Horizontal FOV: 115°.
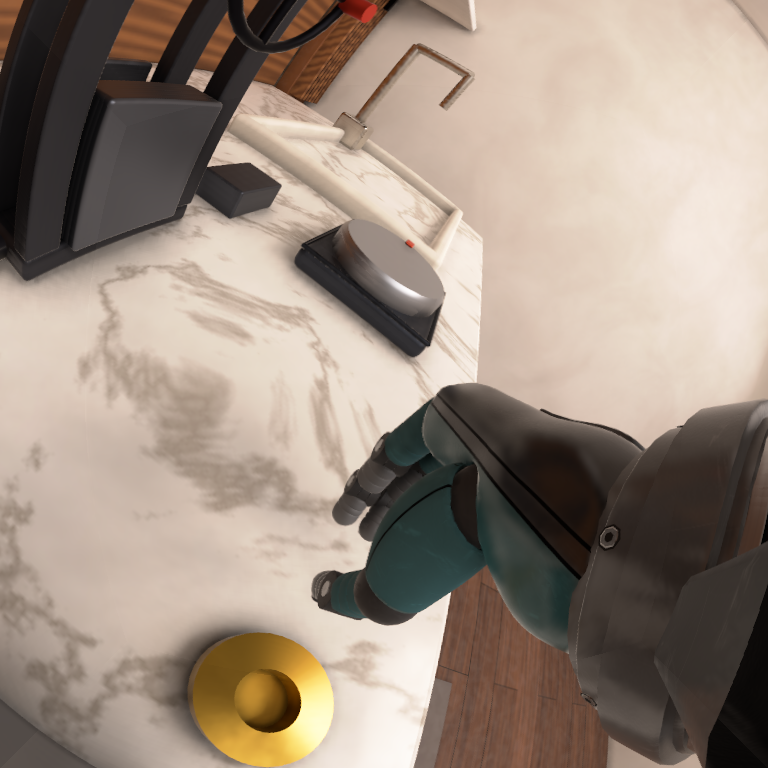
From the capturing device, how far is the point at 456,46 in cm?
107.5

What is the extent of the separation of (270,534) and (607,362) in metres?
1.858

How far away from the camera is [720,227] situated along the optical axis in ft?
3.703

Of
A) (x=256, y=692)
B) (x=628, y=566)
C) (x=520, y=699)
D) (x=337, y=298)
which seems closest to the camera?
(x=628, y=566)

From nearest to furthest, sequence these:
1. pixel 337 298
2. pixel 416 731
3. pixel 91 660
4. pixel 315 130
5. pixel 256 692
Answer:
pixel 91 660 → pixel 256 692 → pixel 416 731 → pixel 337 298 → pixel 315 130

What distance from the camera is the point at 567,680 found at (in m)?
1.355

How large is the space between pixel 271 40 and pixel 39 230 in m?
0.217

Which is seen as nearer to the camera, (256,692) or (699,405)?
(256,692)

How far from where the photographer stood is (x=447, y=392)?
0.427ft

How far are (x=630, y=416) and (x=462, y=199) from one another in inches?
55.48

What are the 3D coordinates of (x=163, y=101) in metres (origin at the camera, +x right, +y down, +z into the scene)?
(-0.137, -0.175, 0.162)

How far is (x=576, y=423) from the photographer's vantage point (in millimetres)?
79

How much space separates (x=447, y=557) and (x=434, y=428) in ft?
0.150

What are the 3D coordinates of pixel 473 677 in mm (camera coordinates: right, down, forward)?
(344, 1128, 1134)

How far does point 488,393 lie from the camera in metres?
0.117

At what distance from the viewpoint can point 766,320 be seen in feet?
4.047

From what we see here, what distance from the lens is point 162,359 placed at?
0.217m

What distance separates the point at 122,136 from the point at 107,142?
0.037 ft

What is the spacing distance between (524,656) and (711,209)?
7.090ft

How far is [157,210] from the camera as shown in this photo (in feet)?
0.808

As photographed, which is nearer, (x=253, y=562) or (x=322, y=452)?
(x=253, y=562)

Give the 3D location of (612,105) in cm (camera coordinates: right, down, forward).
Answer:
(91.1, -111.1, 103.8)

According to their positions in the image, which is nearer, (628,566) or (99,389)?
(628,566)
